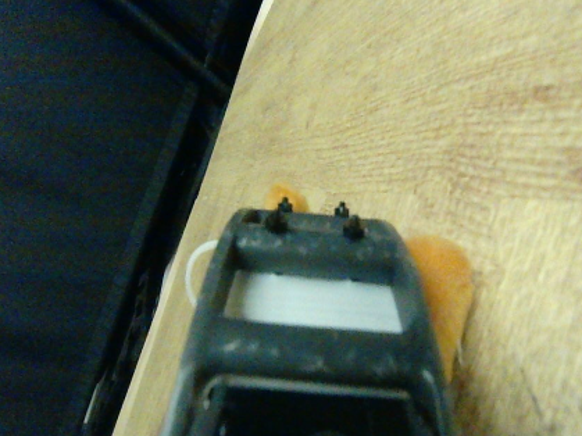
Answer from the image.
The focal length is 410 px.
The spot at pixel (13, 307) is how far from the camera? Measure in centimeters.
about 59.9 cm
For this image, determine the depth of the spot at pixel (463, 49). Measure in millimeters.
about 135 mm
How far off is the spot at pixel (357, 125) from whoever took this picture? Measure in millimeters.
about 191 mm
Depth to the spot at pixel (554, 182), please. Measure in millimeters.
about 85 mm
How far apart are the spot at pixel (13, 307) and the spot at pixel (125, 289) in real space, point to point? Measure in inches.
about 6.1 in
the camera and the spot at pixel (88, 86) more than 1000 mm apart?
no
